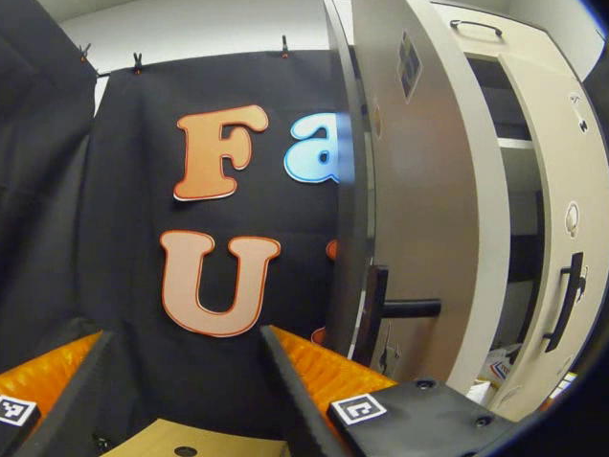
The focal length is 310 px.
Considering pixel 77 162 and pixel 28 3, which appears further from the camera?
pixel 77 162

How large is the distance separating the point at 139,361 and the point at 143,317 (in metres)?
0.19

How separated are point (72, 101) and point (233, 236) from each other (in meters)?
0.73

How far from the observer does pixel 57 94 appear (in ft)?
1.98

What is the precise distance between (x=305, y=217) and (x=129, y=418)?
0.97 meters

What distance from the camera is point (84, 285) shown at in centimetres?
71.3

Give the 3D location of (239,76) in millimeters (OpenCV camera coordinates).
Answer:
(-182, -581, 906)

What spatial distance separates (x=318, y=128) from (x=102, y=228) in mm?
741

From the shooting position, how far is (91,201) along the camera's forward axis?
0.76 meters

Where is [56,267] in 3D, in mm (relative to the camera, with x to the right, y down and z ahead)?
(-657, 148, 634)

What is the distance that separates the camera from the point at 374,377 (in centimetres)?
11.2

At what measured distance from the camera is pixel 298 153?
2.901 ft

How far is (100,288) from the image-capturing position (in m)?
0.74

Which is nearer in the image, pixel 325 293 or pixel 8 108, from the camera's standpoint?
pixel 8 108

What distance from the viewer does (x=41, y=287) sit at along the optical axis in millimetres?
584

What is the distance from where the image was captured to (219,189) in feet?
2.82

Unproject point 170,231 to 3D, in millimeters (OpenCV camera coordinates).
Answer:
(-393, 14, 849)

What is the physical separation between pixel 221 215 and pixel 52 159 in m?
0.54

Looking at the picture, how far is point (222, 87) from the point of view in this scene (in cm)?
90.1

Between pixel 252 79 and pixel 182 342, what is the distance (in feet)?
3.23

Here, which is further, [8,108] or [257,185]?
[257,185]
